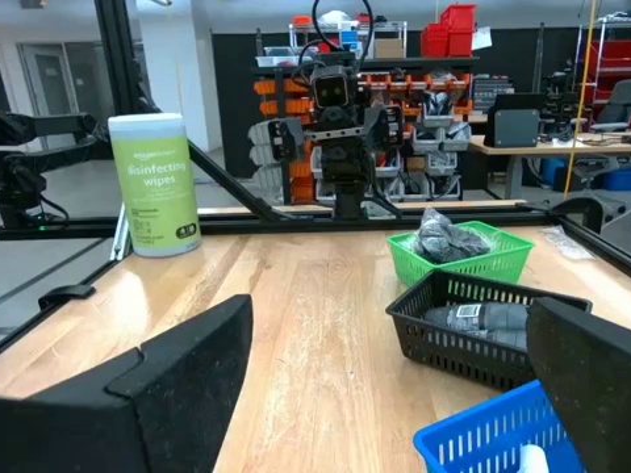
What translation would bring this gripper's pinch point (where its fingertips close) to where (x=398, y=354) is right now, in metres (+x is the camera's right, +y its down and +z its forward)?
(0.062, 0.093, 0.292)

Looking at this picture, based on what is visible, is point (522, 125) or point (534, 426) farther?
point (522, 125)

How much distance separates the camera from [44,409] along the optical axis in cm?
4.5

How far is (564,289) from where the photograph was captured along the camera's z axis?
1.621ft

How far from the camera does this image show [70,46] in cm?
465.7

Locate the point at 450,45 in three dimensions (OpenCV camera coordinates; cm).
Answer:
(68.3, -96.7, 210.8)

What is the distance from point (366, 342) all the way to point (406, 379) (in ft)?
0.224

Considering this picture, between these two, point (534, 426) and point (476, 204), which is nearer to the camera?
point (534, 426)

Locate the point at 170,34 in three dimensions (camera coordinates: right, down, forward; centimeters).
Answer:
(-152.6, -213.2, 460.4)

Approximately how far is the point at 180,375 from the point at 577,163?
13.236 feet

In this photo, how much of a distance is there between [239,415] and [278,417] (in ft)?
0.101

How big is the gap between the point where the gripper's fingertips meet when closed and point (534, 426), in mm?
221

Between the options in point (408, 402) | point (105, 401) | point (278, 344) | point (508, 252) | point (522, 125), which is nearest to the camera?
point (105, 401)

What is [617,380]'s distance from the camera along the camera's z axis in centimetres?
6.9

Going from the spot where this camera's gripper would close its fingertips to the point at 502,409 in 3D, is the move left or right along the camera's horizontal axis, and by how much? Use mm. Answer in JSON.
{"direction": "right", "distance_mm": 97}

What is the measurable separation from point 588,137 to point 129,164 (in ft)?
8.446

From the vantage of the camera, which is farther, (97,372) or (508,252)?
(508,252)

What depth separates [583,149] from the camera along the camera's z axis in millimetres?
2042

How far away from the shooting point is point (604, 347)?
0.072 metres

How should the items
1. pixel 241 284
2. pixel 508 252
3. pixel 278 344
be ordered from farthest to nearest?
1. pixel 241 284
2. pixel 508 252
3. pixel 278 344

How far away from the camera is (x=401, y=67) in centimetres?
221.6

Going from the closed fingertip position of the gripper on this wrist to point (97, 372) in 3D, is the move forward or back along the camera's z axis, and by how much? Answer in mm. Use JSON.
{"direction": "back", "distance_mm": 39}

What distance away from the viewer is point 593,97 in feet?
11.393

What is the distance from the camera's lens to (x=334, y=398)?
0.348 m

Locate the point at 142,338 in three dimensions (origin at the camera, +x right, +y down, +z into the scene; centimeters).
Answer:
(-18.0, 10.7, 45.6)

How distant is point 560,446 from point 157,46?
17.090 ft

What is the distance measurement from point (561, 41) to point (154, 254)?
516.8 centimetres
